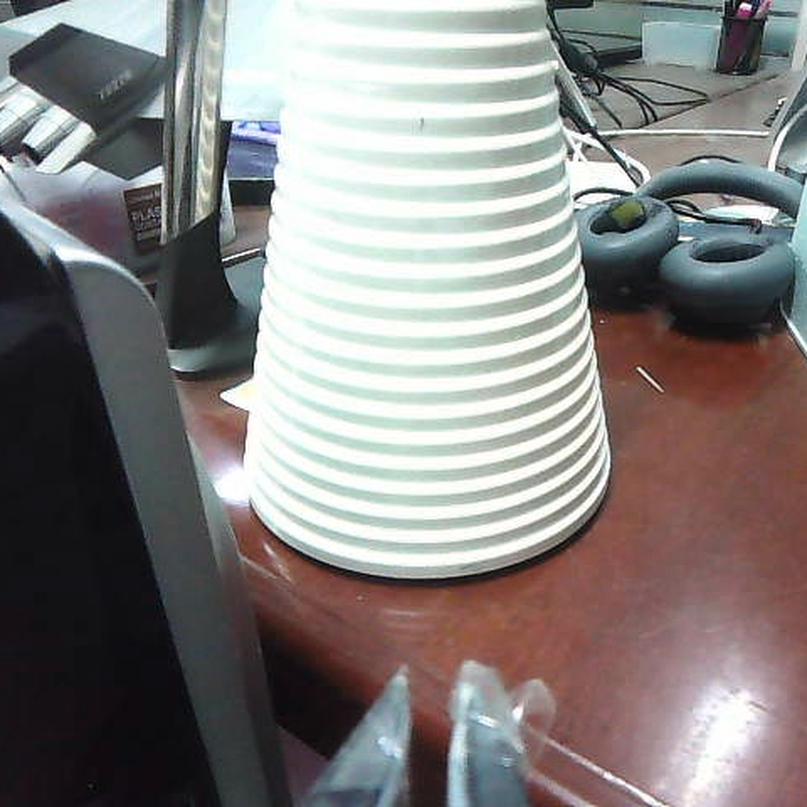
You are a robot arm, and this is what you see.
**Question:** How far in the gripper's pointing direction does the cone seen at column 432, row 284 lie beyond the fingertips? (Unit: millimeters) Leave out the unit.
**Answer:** 183

